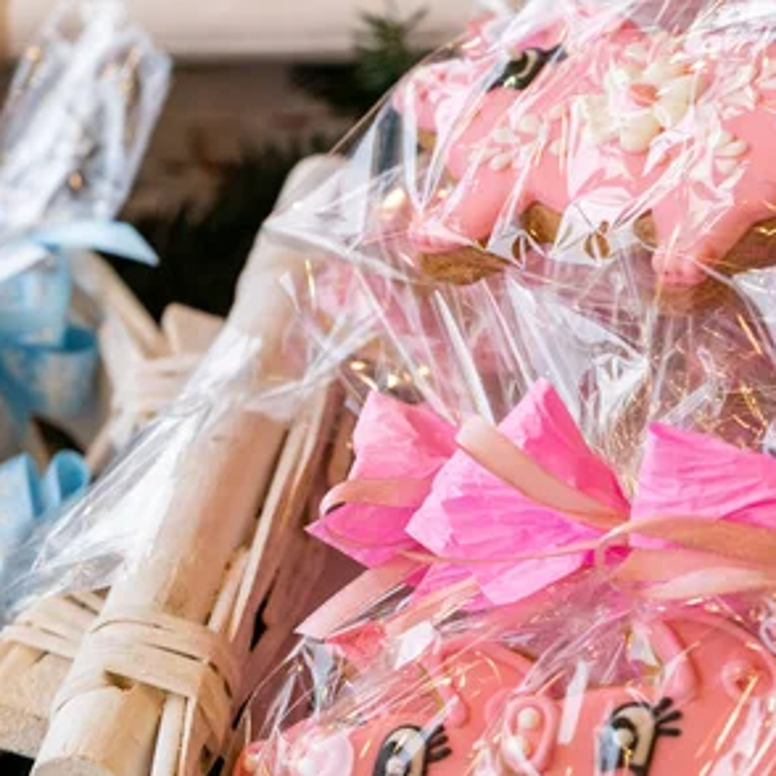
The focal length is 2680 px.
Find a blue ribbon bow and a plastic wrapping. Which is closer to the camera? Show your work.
Blue ribbon bow: pixel (46, 323), depth ≈ 66.0 cm
Plastic wrapping: pixel (613, 138), depth ≈ 52.1 cm
Comparison: 52.1 < 66.0
Closer to the camera: plastic wrapping
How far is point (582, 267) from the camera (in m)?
0.52
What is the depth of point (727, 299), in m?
0.51
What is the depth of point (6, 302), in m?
0.66
